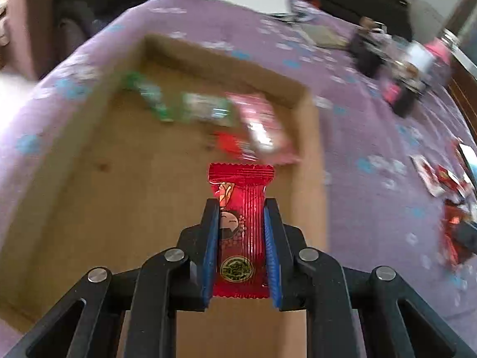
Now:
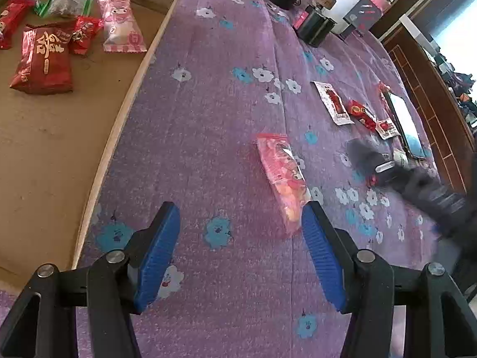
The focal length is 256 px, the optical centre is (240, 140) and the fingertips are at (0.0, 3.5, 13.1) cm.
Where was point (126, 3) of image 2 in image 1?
[268, 106]
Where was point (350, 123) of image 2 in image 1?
[441, 191]
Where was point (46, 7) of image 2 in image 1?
[179, 110]
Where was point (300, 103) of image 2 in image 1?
[406, 182]
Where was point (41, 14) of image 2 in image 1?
[174, 117]
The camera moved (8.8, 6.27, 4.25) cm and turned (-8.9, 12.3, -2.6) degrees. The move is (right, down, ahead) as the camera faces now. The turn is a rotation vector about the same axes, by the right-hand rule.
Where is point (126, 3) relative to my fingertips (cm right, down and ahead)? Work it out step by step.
In image 1: (268, 106)
Lens distortion: too large to triangulate
Depth by eye ≈ 21.8 cm
Right of the camera ≈ -11.8 cm
Down from the camera ≈ -14.2 cm
From the fingertips = (right, down, depth) - fingertips = (-11.8, -14.2, 21.8) - (0.0, 3.5, 13.1) = (-11.8, -17.7, 8.7) cm
If I closed now, would that point be between the fingertips? no
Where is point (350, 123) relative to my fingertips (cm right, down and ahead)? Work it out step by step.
In image 1: (441, 191)
Lens distortion: too large to triangulate
Depth by eye ≈ 33.6 cm
Right of the camera ≈ 15.4 cm
Down from the camera ≈ -2.3 cm
From the fingertips = (right, down, depth) - fingertips = (15.4, -2.3, 33.6) - (0.0, 3.5, 13.1) = (15.4, -5.8, 20.5) cm
If I closed now, would that point be between the fingertips? no
